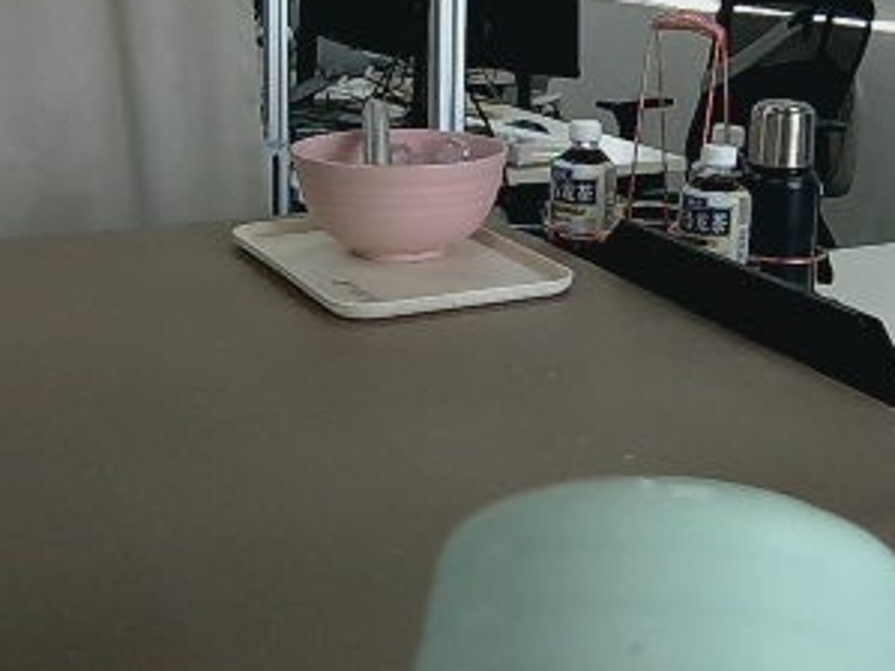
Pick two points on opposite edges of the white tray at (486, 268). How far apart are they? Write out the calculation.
Real size ≈ 26.3 cm
Edge pixels: (265, 262), (570, 282)
Size in pixels = √((570 − 265)² + (282 − 262)²) = 306 px
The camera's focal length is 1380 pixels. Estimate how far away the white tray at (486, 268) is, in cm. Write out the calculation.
Distance from the camera = focal length × real size / size in pixels = 1380 × 26.3 / 306 = 118.6 cm
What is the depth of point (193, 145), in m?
1.940
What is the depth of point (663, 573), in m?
0.139
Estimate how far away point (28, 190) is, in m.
1.865
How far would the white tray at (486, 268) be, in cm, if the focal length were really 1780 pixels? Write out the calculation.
Distance from the camera = focal length × real size / size in pixels = 1780 × 26.3 / 306 = 153.0 cm
